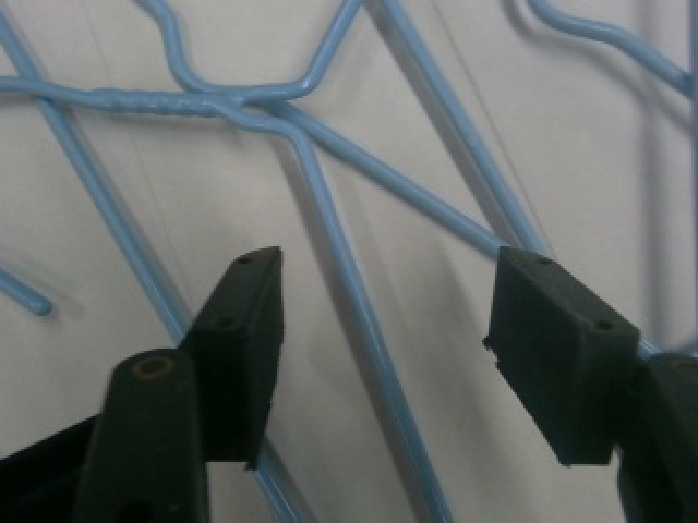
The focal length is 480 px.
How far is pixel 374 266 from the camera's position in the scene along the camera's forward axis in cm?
12.4

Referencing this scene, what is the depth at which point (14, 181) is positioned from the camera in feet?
0.41

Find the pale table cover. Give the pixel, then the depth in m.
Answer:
(16, 380), 0.118 m

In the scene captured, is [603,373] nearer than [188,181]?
Yes

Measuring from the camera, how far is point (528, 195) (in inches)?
5.04

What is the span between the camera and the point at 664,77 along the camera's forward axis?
0.13 metres

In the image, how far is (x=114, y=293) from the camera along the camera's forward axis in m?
0.12

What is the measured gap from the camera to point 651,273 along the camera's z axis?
0.13 metres

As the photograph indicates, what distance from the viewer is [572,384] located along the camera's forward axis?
71mm

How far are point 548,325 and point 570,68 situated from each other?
0.09 meters

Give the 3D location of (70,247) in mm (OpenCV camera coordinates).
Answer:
(-72, -4, 123)

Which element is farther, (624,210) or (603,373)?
(624,210)

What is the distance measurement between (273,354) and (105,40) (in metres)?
0.10

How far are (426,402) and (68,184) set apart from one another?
0.11 m

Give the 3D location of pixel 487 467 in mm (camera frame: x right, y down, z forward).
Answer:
(35, 52, 119)

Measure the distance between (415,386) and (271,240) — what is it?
0.05m

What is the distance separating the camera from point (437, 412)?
120mm
